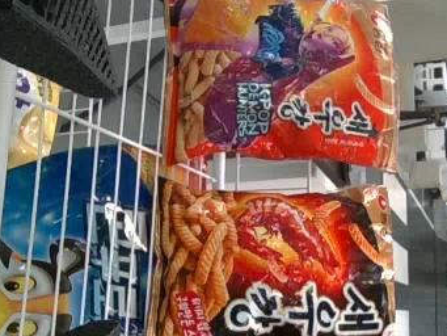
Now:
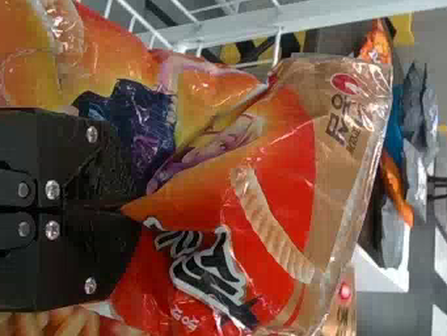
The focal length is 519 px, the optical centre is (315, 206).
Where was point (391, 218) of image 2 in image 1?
hidden
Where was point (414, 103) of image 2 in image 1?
hidden
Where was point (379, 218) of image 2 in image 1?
hidden
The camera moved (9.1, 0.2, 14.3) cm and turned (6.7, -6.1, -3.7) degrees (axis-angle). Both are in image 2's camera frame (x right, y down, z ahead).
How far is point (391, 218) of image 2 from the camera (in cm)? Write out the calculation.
Same point in image 1: hidden, so can't triangulate
Depth by eye ≈ 152.6 cm
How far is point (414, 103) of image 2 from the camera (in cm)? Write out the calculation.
Same point in image 1: hidden, so can't triangulate
Depth by eye ≈ 154.2 cm
